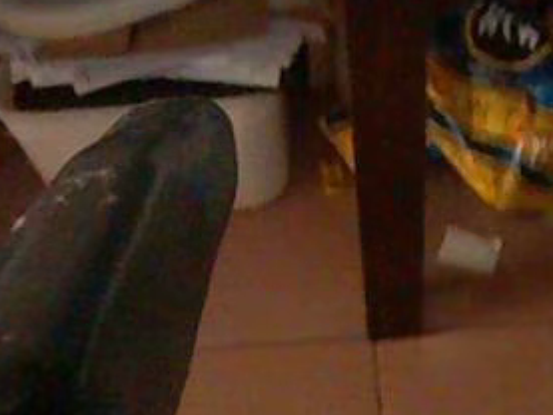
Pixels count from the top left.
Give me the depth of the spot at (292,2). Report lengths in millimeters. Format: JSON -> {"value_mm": 875}
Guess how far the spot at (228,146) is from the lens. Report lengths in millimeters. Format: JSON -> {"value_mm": 105}
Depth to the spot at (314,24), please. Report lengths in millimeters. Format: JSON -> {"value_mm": 856}
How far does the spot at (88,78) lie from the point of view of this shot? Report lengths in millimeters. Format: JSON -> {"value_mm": 848}
